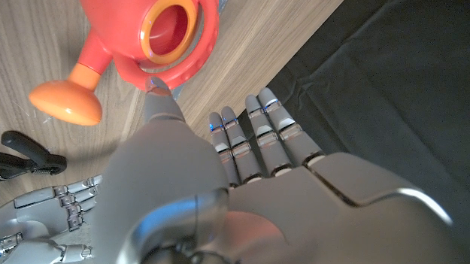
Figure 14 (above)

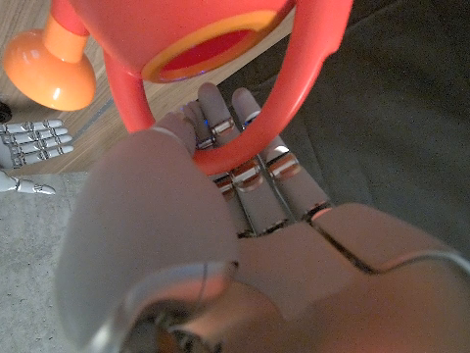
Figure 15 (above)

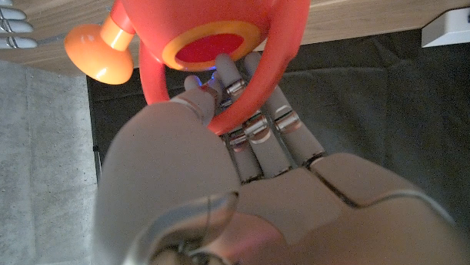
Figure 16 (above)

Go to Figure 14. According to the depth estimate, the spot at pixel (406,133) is 31.5 centimeters from the camera.
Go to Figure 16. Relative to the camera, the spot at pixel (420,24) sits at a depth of 45.1 centimeters.
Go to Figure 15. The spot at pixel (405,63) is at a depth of 51.9 centimeters.
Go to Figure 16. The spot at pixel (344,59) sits 50.3 centimeters from the camera.
